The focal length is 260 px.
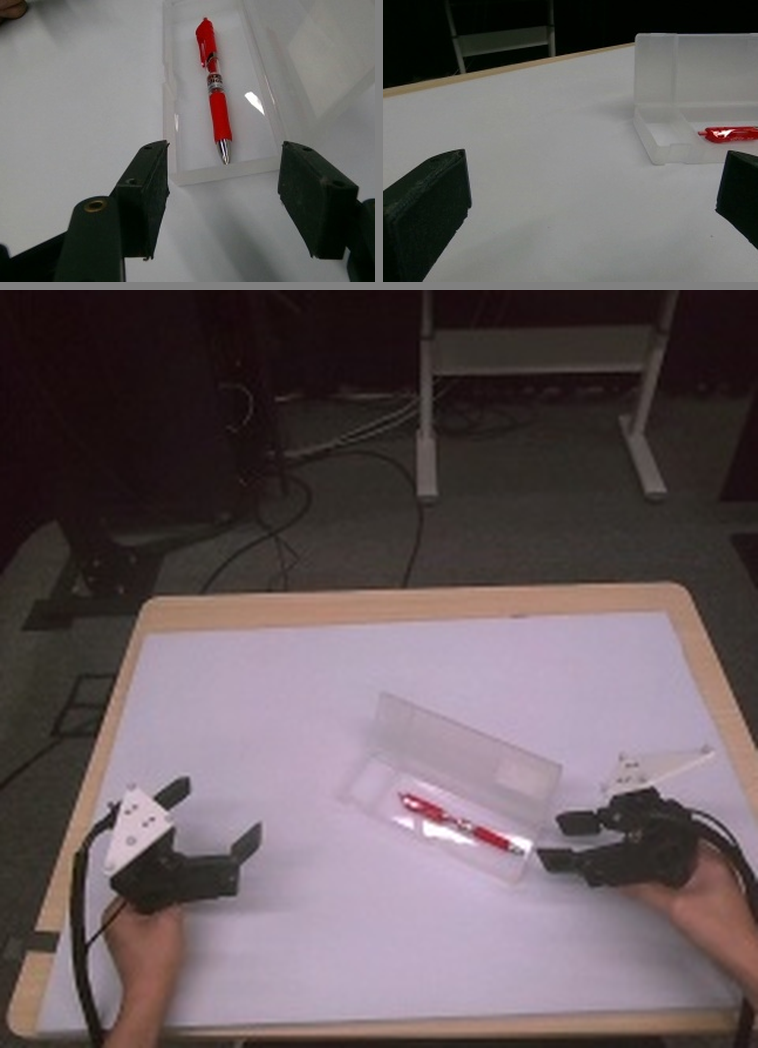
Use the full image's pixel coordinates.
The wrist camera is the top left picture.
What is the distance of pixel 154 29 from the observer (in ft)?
0.846

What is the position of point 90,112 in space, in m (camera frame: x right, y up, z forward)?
(-0.082, 0.024, 0.220)

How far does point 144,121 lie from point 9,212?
0.382 feet

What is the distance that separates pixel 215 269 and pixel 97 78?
0.193 m

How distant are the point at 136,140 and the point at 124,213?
0.123m

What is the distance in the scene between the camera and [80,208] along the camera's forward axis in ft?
0.221

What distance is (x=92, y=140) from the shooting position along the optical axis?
203 millimetres

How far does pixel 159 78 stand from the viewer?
22.0 cm

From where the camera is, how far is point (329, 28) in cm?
11.4

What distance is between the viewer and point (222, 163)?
0.537ft

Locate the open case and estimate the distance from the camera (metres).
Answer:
[226, 88], 0.195 metres

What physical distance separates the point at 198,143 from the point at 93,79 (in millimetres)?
130

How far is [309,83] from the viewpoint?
12.9 centimetres

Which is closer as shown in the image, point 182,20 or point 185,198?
point 185,198

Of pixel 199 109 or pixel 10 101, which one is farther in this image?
pixel 10 101

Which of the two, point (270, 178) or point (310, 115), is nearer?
point (310, 115)

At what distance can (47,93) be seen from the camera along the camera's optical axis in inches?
9.76

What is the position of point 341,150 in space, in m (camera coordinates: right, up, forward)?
(0.093, -0.006, 0.148)
